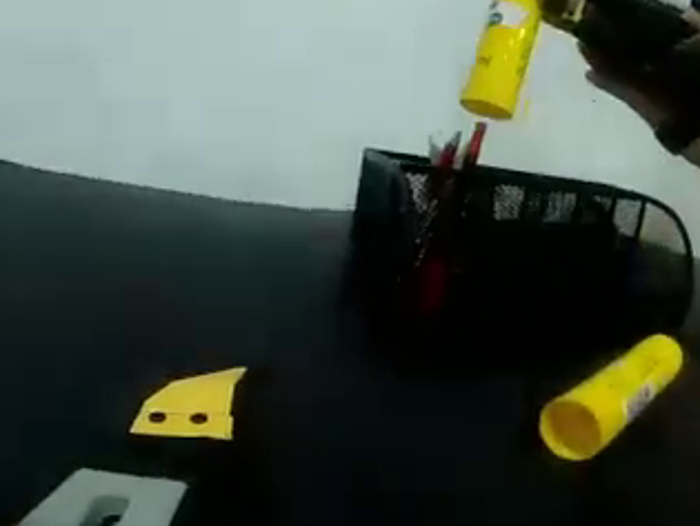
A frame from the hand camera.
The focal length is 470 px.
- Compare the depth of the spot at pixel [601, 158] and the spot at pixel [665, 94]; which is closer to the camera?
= spot at pixel [665, 94]
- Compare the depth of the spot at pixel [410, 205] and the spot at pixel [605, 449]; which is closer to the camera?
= spot at pixel [605, 449]
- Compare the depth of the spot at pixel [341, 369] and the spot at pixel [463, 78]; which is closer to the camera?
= spot at pixel [341, 369]
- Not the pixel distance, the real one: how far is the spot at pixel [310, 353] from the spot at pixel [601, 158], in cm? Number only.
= 66.8
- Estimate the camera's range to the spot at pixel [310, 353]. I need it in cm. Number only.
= 24.1
